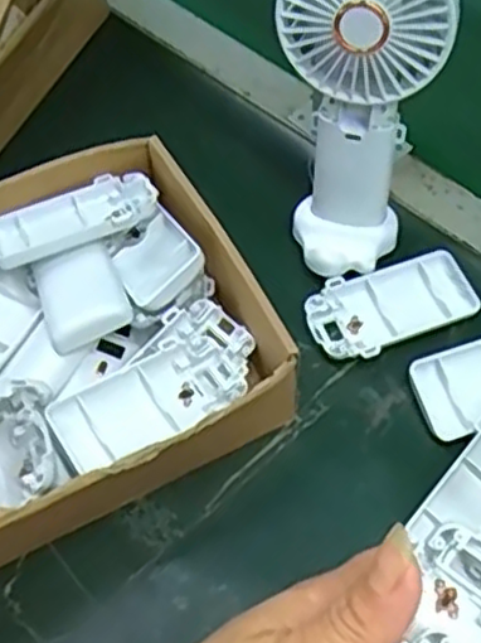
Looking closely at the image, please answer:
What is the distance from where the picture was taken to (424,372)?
0.45 m

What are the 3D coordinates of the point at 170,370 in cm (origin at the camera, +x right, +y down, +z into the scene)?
(-3.6, 2.5, 42.7)

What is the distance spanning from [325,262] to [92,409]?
0.532 ft

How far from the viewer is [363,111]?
0.44 m

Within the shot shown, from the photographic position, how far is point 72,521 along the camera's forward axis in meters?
0.41

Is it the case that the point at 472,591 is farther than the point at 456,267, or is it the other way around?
the point at 456,267

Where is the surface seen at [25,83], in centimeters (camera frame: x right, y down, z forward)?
(-14.6, -16.1, 55.7)

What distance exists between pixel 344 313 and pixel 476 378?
0.08 metres

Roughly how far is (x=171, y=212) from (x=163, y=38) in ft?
0.67

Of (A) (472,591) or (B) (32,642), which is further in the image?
(B) (32,642)

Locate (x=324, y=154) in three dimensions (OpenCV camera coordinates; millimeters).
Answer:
(48, -95, 467)

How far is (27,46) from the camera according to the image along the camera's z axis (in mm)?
540

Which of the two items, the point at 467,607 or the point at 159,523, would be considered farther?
the point at 159,523

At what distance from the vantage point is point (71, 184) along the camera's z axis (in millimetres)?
480

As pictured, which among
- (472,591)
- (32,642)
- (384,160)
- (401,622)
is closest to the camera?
(401,622)

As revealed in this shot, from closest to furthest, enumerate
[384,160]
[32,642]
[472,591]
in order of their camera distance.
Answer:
[472,591]
[32,642]
[384,160]

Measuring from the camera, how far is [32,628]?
0.41 m

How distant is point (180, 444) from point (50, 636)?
0.11 m

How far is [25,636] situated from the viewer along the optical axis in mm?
404

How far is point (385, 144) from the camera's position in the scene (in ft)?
1.50

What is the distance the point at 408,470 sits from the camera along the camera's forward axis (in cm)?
43.4

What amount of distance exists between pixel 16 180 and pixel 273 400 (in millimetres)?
193

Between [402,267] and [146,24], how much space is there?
11.28 inches
